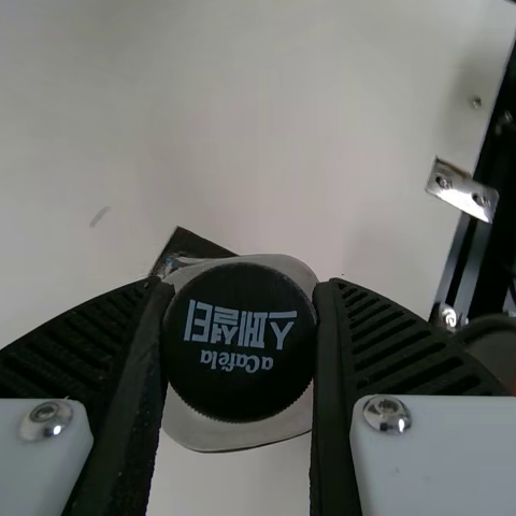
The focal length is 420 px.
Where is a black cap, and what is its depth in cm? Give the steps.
Position in the image: (238, 343)
Opposite edges: (235, 422), (240, 263)
Span in pixels = sqrt((240 - 235)^2 + (422 - 263)^2) = 159 px
Real span ≈ 3.9 cm
Depth = focal length * real span / span in pixels = 420 * 3.9 / 159 = 10.3 cm
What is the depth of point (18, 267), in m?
0.309
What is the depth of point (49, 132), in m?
0.335
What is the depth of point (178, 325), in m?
0.104
